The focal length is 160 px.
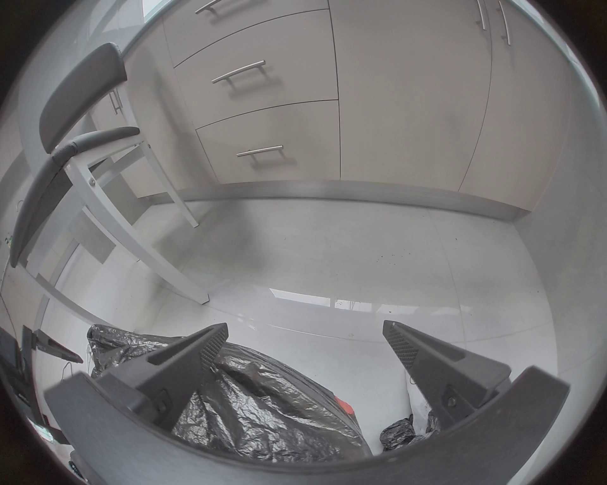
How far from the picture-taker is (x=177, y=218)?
686mm

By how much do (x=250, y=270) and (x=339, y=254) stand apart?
0.815ft

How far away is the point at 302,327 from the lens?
32.5cm

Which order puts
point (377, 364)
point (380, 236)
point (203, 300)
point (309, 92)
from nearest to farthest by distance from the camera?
point (377, 364)
point (309, 92)
point (203, 300)
point (380, 236)

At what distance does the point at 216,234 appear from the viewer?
561mm

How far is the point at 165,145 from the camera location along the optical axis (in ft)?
1.56

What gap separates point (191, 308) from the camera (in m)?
0.38

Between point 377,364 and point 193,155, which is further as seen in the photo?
point 193,155

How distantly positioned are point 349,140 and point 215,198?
667 mm

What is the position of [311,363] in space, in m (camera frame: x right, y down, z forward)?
(0.016, 0.235, 0.275)

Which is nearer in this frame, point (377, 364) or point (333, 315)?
point (377, 364)

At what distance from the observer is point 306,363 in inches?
10.90

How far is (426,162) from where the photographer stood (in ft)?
1.16

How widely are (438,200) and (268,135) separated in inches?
23.94

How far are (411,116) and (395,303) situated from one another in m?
0.44

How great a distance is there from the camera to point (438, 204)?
1.609 ft

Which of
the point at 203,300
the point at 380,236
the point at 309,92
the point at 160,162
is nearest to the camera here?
the point at 309,92

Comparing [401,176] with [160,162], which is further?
[160,162]

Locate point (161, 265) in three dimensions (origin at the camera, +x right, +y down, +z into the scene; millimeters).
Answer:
(-284, 44, 261)

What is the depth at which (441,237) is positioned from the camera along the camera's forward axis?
16.42 inches

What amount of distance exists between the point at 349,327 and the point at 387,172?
16.31 inches

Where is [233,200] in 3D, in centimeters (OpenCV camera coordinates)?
(-32.0, -19.1, 69.8)

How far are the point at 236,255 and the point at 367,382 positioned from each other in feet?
1.52
